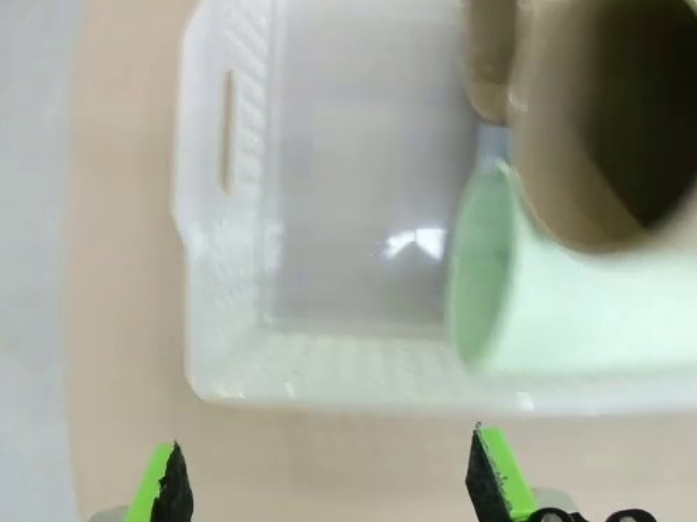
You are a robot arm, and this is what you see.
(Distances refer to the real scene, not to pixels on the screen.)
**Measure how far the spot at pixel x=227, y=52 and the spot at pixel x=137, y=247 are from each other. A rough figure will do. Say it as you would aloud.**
four inches

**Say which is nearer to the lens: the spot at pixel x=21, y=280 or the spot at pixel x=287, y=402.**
the spot at pixel x=287, y=402

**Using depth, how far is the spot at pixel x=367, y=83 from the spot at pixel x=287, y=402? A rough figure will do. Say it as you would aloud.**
seven inches

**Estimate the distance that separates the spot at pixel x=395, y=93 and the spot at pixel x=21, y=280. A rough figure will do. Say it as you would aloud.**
thirty-six inches

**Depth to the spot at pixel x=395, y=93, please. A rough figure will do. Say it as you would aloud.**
ten inches

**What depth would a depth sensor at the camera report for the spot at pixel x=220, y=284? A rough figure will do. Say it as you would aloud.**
nine inches

